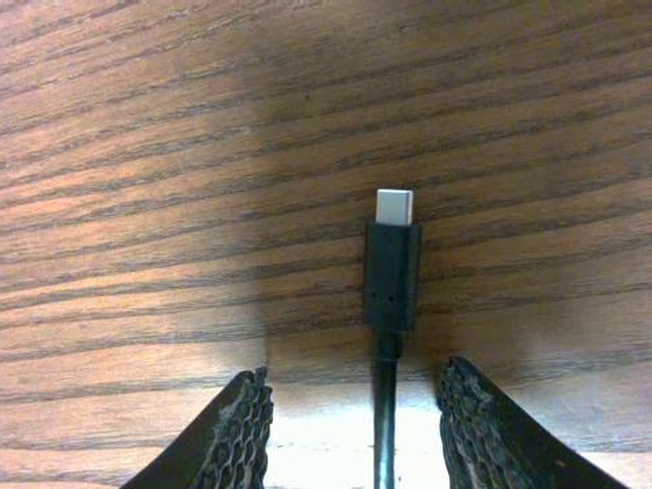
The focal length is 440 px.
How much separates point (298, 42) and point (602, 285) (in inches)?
3.25

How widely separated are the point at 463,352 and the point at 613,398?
33 millimetres

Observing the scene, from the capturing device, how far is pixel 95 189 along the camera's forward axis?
0.108 m

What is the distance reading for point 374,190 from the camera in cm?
9.6

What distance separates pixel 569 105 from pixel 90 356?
127mm

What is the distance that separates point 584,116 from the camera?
0.086 m

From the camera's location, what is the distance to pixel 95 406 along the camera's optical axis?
118 millimetres

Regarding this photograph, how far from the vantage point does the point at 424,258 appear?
0.096 m

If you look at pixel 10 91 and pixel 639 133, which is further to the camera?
pixel 10 91

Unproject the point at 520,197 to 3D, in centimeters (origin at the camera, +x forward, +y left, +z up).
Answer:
(9.1, -4.1, 1.0)

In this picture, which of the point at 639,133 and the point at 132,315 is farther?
the point at 132,315

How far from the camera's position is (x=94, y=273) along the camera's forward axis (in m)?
0.112

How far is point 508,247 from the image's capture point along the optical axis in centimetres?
9.3

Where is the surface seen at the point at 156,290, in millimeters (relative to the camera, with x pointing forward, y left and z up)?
(109, 41, -11)

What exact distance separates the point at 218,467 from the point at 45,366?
0.075m

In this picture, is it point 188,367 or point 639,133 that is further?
point 188,367

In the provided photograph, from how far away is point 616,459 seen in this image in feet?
0.311
